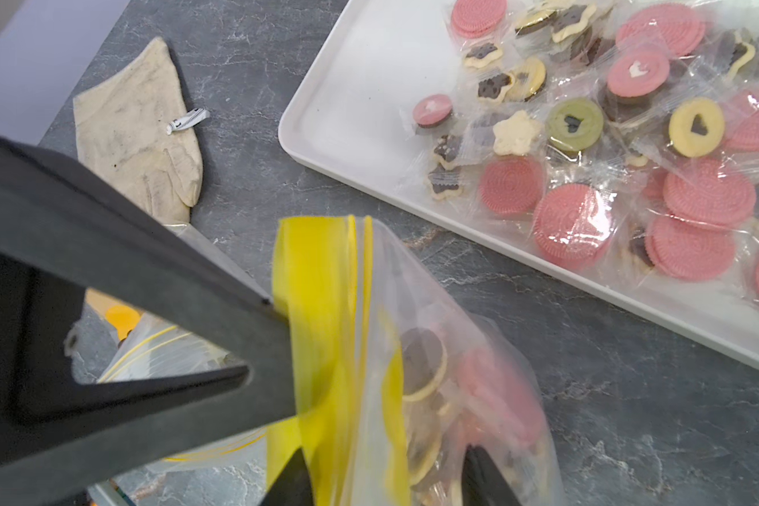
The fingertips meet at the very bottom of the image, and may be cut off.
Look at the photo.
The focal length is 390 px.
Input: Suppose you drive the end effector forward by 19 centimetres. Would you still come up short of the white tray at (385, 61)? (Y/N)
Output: Y
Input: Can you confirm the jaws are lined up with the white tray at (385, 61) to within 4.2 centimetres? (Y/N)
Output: N
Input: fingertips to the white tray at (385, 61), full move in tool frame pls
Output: 0.4 centimetres left / 7.8 centimetres up / 31.2 centimetres forward
